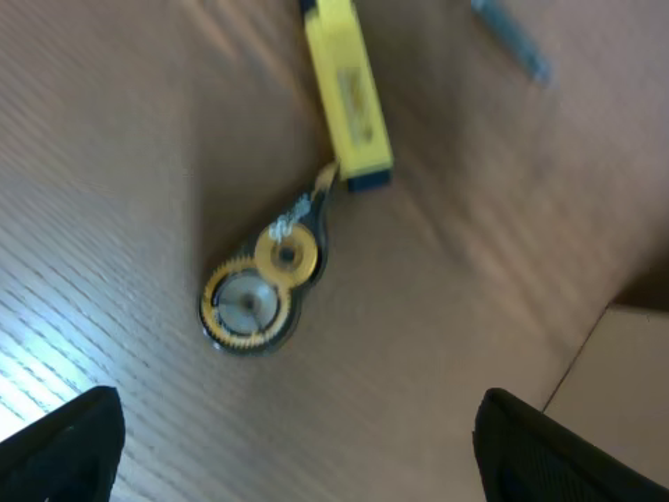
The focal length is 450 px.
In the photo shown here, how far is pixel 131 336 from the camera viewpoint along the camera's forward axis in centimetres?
19.3

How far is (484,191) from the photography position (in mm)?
252

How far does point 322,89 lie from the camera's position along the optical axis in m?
0.212

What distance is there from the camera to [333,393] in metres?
0.226

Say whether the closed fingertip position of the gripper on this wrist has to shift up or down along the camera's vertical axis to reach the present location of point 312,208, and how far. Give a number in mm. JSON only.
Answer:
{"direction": "up", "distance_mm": 53}

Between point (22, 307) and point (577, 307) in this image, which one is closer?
point (22, 307)

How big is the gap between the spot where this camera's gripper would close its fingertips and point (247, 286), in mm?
113

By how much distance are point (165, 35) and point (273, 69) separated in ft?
0.166

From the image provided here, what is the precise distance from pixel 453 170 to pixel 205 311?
0.147 meters

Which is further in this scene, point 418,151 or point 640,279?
point 640,279

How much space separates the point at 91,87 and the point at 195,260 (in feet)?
0.285

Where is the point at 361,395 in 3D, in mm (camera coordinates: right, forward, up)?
(13, 231, -73)

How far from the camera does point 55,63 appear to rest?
18.0cm

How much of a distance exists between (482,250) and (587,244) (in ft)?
0.235

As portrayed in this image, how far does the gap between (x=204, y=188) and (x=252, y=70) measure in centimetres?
6.0

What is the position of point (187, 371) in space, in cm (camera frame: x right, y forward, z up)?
(-6.7, 20.2, -5.5)

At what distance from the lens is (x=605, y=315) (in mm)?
278

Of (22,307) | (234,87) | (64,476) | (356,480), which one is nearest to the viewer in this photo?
(64,476)

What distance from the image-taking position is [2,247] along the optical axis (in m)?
0.175

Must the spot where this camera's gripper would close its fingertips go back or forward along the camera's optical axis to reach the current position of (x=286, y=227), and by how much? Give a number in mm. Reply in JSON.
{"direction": "forward", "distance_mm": 109}

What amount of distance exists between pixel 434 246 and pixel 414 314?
37 mm

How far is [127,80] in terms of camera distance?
0.190m

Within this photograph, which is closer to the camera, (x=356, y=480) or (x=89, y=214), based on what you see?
(x=89, y=214)

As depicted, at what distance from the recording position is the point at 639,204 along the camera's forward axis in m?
0.290

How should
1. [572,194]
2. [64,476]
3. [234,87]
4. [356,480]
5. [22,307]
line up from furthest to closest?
[572,194]
[356,480]
[234,87]
[22,307]
[64,476]

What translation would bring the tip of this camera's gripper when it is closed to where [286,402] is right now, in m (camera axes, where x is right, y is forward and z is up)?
(-0.014, 0.123, -0.039)

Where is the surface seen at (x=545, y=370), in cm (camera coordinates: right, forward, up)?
(12.0, 26.9, -6.8)
